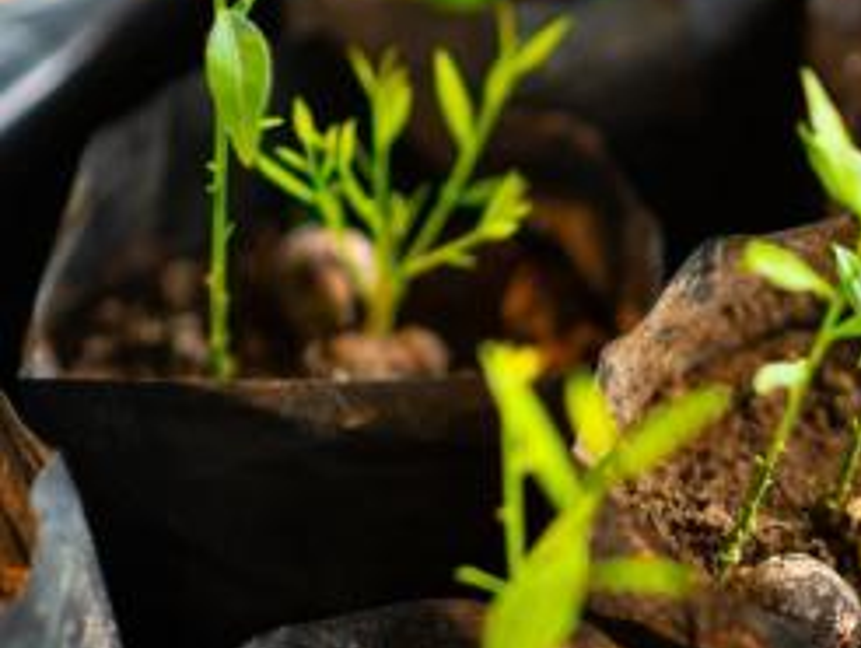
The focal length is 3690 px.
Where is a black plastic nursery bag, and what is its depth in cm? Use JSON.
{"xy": [285, 450], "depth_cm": 56.8}
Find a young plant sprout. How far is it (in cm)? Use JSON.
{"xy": [502, 646], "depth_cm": 44.9}
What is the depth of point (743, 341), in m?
0.58
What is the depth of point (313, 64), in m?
0.66
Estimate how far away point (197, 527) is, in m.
0.58
